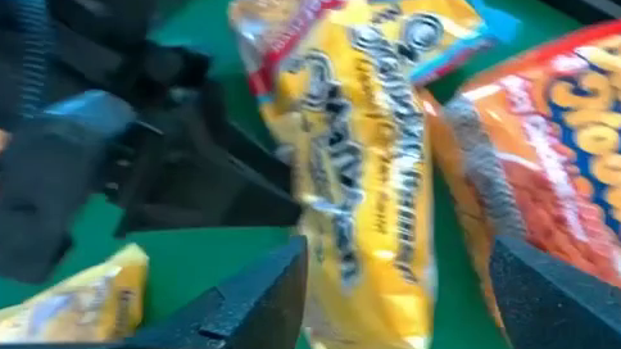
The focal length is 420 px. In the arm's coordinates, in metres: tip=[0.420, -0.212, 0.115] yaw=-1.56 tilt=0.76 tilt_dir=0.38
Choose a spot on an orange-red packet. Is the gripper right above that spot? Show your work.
Orange-red packet: at (603, 189)
Going straight down, the gripper lands at: (459, 293)
Offset right in the picture ≈ 0.060 m
Offset up in the picture ≈ 0.032 m
Picture right, in the arm's axes = (cos(yaw), sin(yaw)) = (cos(-1.56), sin(-1.56)) = (0.011, -1.000)
Picture up, in the arm's axes = (-sin(yaw), cos(yaw)) = (1.000, 0.011)
Move = offset right × picture right + offset up × picture up = 0.060 × (0.011, -1.000) + 0.032 × (1.000, 0.011) = (0.033, -0.060) m
Goal = tip + move = (0.420, -0.212) + (0.033, -0.060) = (0.453, -0.272) m
Distance to move = √(0.033² + (-0.060)²) = 0.068 m
Lined up (within 0.02 m)? 0.068 ≥ 0.02, so no
